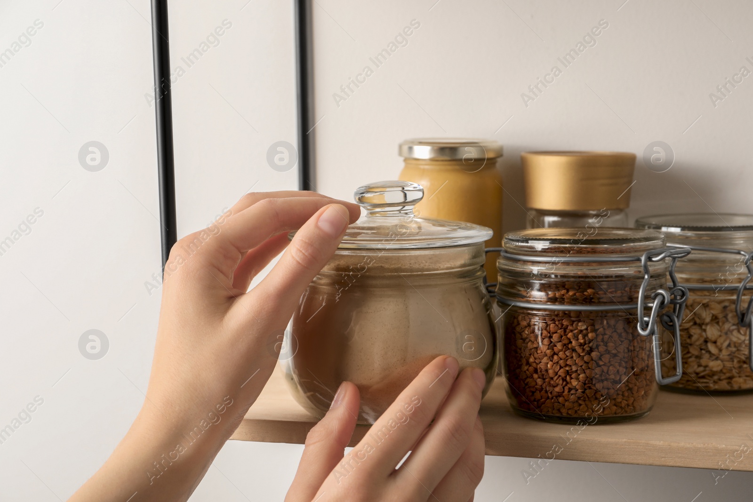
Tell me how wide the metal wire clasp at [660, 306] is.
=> Roughly 25 millimetres.
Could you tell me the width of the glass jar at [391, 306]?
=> Best guess: 128 millimetres.
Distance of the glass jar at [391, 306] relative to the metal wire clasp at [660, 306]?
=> About 150 millimetres.
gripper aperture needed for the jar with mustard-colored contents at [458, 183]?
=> About 72 millimetres.
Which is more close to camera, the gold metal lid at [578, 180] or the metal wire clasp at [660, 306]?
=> The metal wire clasp is closest.
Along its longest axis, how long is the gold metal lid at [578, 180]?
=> Somewhere around 71 millimetres.
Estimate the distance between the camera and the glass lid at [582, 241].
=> 484 millimetres from the camera.
